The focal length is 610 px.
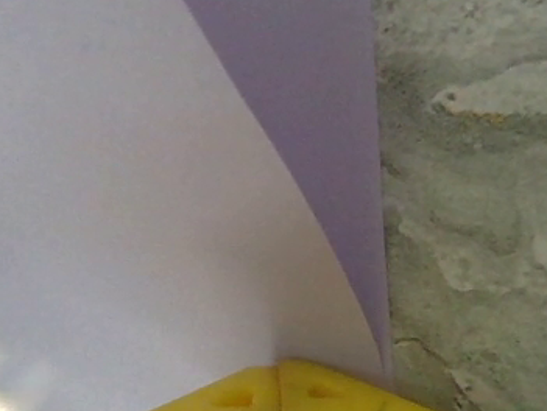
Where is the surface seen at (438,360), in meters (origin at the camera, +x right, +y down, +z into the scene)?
(0.021, 0.020, 0.080)

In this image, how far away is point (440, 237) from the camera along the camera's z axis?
7.5cm

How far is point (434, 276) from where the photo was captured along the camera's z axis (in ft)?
0.253

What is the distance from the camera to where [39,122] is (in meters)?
0.107

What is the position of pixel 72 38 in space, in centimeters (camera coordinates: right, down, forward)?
(-3.2, -2.7, 9.6)

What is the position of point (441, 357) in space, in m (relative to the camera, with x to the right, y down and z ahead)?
(0.022, 0.020, 0.080)

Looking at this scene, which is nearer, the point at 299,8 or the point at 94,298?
the point at 299,8

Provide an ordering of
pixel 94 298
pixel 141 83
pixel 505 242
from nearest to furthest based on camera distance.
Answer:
1. pixel 505 242
2. pixel 141 83
3. pixel 94 298

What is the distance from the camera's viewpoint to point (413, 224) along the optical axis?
7.7 centimetres

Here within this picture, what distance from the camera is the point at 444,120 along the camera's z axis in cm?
7.0

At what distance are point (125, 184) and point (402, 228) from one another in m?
0.047

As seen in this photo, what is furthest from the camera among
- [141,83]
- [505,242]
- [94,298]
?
[94,298]

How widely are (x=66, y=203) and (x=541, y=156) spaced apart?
8.0 cm

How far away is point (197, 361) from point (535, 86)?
0.069 meters

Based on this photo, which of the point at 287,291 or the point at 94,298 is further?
the point at 94,298

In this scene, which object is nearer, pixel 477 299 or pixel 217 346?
pixel 477 299

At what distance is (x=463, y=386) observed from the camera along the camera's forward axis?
80mm

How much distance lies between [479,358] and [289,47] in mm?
46

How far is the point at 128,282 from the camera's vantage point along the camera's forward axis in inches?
4.20

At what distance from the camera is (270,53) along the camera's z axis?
7.8 centimetres

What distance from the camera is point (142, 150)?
0.312 ft

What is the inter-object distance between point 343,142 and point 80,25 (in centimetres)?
4.7
